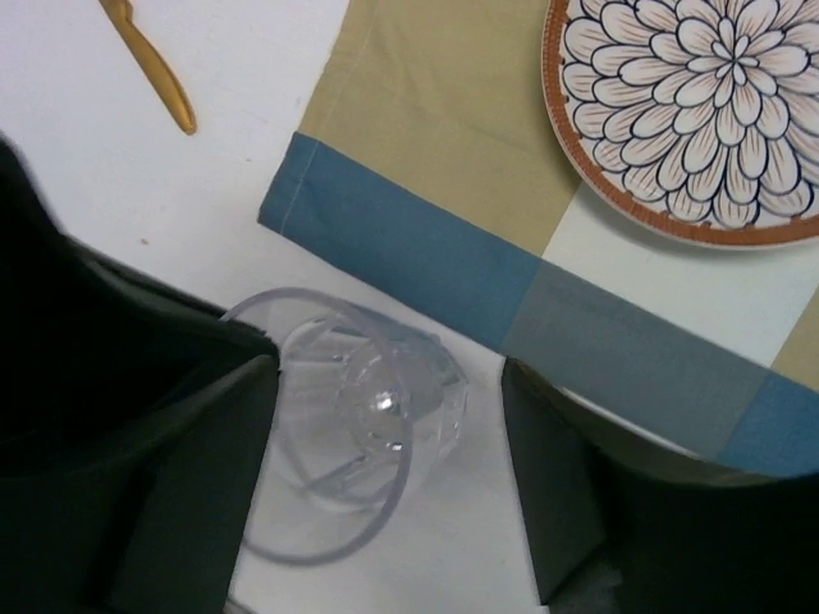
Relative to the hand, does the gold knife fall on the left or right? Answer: left
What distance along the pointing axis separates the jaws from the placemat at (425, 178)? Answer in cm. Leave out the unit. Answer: 18.3
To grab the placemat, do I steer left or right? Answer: right
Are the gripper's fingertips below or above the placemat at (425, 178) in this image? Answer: below
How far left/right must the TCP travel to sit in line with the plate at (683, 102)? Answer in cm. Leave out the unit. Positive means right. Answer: 15.8
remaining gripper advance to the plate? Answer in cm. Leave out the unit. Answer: 18.5
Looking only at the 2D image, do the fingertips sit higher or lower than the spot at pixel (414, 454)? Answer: higher
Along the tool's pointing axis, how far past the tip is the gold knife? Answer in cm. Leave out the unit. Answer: 27.6
